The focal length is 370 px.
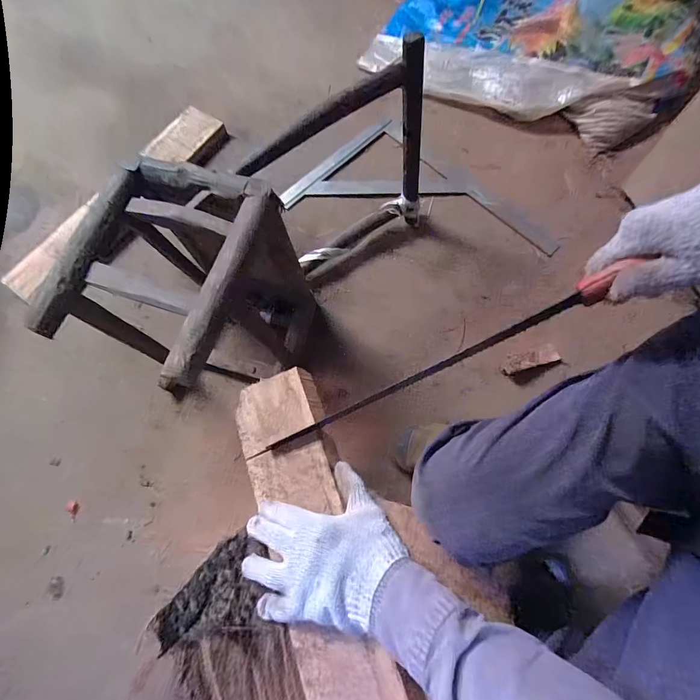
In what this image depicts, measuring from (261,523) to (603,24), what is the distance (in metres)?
1.427

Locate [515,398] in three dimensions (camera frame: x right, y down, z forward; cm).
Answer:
(35.3, 10.3, 78.7)

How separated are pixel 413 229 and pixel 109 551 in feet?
3.111

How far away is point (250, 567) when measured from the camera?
412mm

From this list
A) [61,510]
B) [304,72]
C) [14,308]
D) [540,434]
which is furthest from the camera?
[304,72]

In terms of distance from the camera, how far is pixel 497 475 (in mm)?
303

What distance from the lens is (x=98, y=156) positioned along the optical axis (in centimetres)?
121.9

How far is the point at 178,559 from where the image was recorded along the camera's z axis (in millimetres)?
700

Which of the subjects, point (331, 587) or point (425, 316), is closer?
point (331, 587)

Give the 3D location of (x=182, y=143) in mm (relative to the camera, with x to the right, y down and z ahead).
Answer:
(-460, -566, 1015)

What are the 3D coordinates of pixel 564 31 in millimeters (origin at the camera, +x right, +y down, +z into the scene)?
(571, -848, 984)

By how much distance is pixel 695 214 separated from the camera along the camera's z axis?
287mm

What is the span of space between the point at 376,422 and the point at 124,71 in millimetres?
1395

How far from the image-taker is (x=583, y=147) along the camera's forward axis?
3.148 ft

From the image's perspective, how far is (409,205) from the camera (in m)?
0.893

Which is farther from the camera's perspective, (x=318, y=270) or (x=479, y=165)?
(x=479, y=165)

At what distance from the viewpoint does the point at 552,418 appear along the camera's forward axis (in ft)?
1.070

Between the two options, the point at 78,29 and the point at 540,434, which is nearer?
the point at 540,434

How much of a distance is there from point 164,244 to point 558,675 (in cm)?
75.6

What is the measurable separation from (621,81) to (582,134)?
0.476 ft

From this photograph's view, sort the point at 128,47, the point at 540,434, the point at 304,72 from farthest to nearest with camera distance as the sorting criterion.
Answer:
the point at 128,47 → the point at 304,72 → the point at 540,434

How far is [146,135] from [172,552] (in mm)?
1241

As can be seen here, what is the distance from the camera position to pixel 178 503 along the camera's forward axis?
741 millimetres
